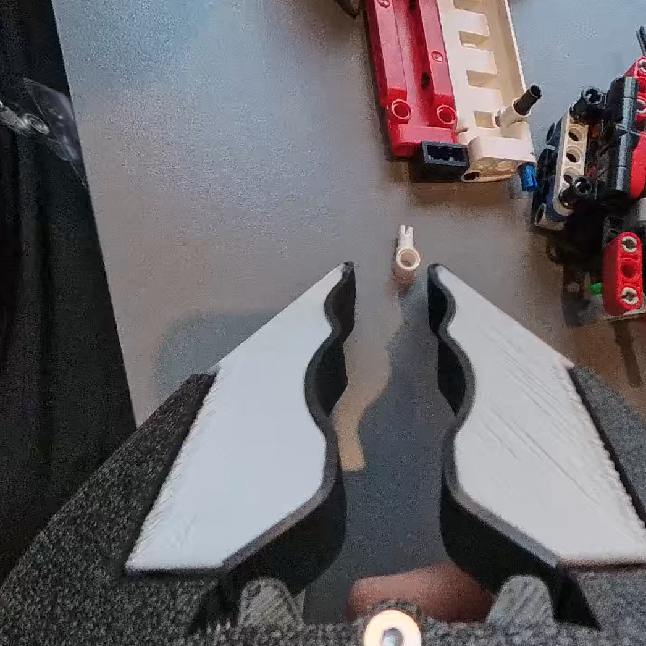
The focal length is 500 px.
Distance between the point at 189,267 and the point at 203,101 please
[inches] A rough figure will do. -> I get 2 inches.
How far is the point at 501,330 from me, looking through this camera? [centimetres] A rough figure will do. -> It's about 10 centimetres away.
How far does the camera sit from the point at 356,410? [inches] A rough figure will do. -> Estimated at 6 inches.
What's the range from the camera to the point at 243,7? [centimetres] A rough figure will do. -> Roughly 18 centimetres from the viewpoint.
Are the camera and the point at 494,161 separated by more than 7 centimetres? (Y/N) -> Y
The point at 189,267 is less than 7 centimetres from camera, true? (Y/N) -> N
